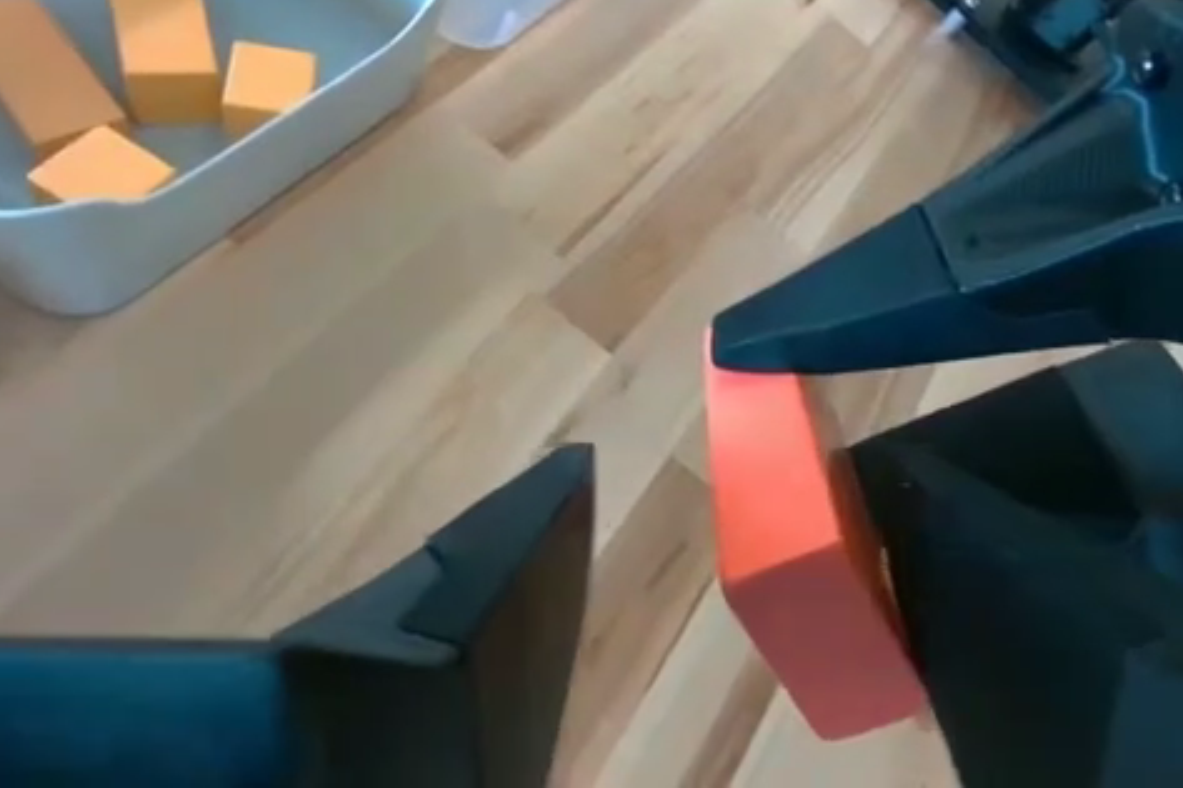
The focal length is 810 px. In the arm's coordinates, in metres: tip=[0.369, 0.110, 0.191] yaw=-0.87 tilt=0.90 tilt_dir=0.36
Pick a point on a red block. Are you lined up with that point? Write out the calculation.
Red block: at (801, 544)
Going straight down, the gripper lands at: (750, 486)
Gap right in the image: about -0.003 m
Gap up in the image: about -0.012 m
Image right, in the arm's axes = (cos(yaw), sin(yaw)) = (cos(-0.87), sin(-0.87)) = (0.645, -0.764)
Image up, in the arm's axes = (-sin(yaw), cos(yaw)) = (0.764, 0.645)
Move = gap right * image right + gap up * image up = -0.003 * (0.645, -0.764) + (-0.012) * (0.764, 0.645) = (-0.011, -0.005) m
New position = tip + move = (0.369, 0.110) + (-0.011, -0.005) = (0.358, 0.105) m
Distance to move = sqrt((-0.011)^2 + (-0.005)^2) = 0.012 m
Lined up (within 0.02 m)? 0.012 < 0.02, so yes
